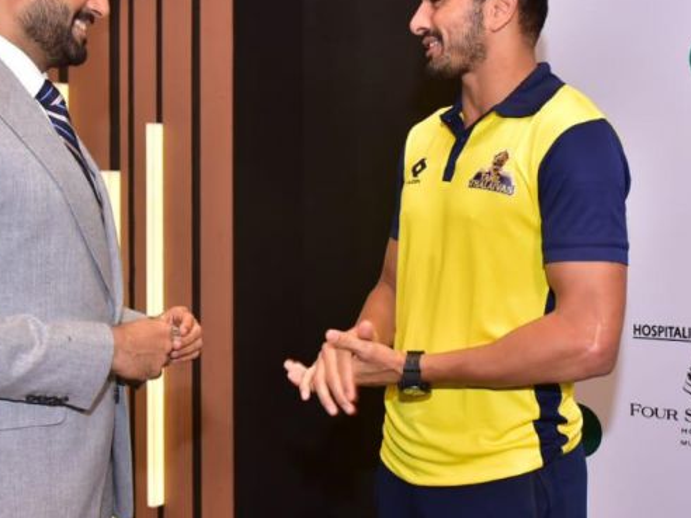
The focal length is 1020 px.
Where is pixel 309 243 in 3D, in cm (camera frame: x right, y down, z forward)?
(-11, -5, 312)

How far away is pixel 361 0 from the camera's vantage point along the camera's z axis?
295 centimetres

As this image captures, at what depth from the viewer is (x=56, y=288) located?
64.7 inches

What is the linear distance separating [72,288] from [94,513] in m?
0.38

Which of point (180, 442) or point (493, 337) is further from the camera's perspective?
point (180, 442)

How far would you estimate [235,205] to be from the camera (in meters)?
2.89

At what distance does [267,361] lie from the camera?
3.02m

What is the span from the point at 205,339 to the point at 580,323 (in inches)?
63.2

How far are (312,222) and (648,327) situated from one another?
113cm

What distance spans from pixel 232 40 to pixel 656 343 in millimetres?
1409

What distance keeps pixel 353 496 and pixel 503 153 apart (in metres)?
1.62

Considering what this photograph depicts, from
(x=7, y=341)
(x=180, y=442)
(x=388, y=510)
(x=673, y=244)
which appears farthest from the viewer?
(x=180, y=442)

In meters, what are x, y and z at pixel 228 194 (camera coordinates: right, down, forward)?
(-0.33, -0.18, 2.89)

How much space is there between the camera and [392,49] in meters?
2.90

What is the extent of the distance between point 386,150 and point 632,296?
35.2 inches

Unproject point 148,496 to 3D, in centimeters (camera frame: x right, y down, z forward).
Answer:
(-58, 70, 312)

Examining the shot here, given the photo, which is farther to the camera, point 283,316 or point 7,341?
point 283,316

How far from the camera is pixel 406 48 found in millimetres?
2868

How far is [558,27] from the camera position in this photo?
2.45 metres

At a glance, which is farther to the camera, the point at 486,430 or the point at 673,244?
the point at 673,244

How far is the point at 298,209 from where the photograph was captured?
3123 mm

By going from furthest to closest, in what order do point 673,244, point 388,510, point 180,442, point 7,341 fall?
point 180,442
point 673,244
point 388,510
point 7,341

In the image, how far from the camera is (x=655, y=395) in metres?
2.36
